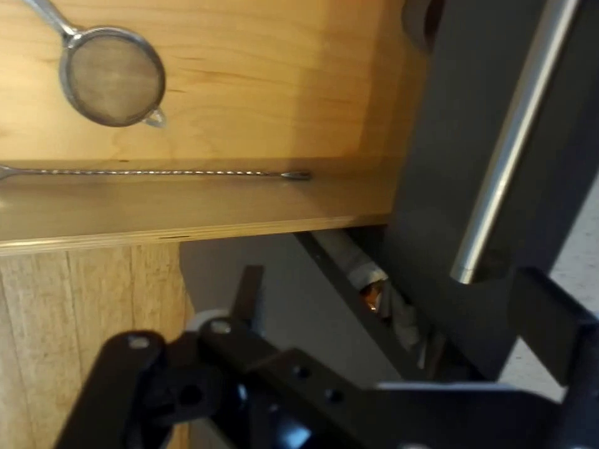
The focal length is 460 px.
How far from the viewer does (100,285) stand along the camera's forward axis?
4.095 ft

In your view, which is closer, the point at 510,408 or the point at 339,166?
the point at 510,408

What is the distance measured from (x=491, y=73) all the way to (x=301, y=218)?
18.6 cm

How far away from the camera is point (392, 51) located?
1.464 ft

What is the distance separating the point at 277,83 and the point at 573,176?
266 mm

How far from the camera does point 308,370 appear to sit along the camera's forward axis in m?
0.090

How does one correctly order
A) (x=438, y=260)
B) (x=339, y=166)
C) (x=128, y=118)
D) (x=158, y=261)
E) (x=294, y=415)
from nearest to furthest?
1. (x=294, y=415)
2. (x=438, y=260)
3. (x=128, y=118)
4. (x=339, y=166)
5. (x=158, y=261)

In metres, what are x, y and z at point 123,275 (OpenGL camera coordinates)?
(-0.486, -0.140, -1.262)

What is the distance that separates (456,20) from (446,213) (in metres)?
0.130

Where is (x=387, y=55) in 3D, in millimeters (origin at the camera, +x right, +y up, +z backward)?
(86, 165, -447)

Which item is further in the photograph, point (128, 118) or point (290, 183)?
point (290, 183)

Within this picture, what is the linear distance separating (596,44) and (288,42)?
0.249 m

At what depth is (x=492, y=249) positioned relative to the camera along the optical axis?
283 mm

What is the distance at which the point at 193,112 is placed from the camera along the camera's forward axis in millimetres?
397

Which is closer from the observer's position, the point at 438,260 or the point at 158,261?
the point at 438,260

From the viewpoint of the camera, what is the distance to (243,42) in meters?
0.385

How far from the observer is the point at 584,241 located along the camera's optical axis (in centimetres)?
22.1

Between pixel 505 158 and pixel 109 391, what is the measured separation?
219 mm

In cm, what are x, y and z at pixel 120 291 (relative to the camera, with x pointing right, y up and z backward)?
(-50.1, -18.8, -128.2)

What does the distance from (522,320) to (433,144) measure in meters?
0.207

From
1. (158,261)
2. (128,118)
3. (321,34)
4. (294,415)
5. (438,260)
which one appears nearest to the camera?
(294,415)

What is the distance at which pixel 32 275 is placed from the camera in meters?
1.158

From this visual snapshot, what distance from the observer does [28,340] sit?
124.3cm
